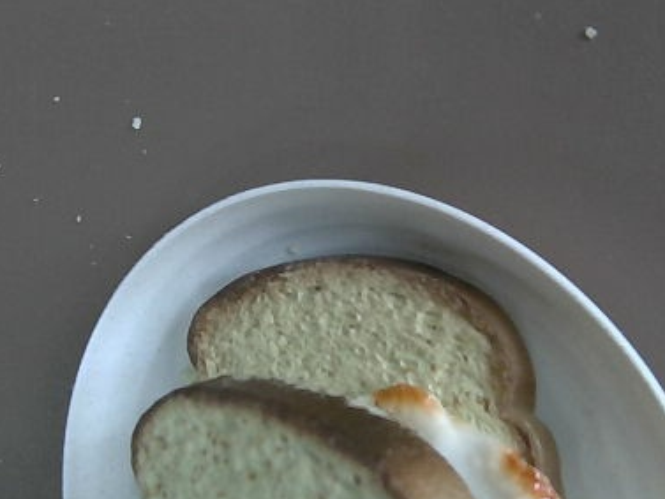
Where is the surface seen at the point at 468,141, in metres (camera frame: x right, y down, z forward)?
(0.036, -0.029, 0.218)

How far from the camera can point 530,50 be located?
0.21m

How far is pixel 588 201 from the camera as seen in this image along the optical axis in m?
0.20

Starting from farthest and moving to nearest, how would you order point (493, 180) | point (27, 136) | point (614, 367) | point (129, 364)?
point (27, 136)
point (129, 364)
point (493, 180)
point (614, 367)

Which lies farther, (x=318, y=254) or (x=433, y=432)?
(x=318, y=254)

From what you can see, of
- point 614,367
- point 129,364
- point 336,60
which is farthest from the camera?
point 129,364

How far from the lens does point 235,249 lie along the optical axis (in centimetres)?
23.9

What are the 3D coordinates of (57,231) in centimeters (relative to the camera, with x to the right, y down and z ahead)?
(-10.2, -0.6, 30.6)

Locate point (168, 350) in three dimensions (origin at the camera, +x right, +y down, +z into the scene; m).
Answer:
(-0.052, 0.032, 0.260)

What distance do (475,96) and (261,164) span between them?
0.07 meters

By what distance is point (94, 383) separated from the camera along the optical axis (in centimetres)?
26.4

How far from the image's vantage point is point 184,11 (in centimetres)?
26.7

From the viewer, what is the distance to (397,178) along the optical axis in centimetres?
22.9

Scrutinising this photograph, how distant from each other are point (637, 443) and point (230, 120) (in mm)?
153

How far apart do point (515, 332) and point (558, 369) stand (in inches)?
0.54

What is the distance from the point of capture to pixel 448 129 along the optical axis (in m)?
0.22

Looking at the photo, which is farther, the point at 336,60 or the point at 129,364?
the point at 129,364

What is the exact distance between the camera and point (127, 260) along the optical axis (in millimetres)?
288

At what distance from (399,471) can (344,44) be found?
0.13 meters

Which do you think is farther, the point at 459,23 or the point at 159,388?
the point at 159,388

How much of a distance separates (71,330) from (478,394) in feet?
0.57

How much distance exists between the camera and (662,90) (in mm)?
192

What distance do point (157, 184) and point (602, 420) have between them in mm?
163
